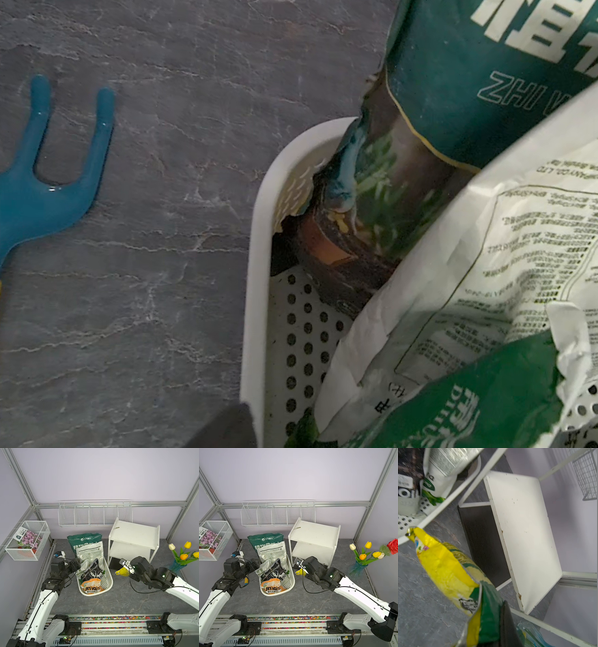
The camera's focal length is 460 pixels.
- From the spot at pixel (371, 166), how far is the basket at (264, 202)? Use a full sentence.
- The segment joining the spot at pixel (371, 166) and the basket at (264, 202) has a length of 8.1 cm.
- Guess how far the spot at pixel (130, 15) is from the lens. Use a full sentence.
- Seen from the camera, the spot at pixel (130, 15) lies at a depth of 36.7 cm.
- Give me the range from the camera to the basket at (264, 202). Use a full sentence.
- The distance between the lens and the basket at (264, 202) is 25.3 cm.
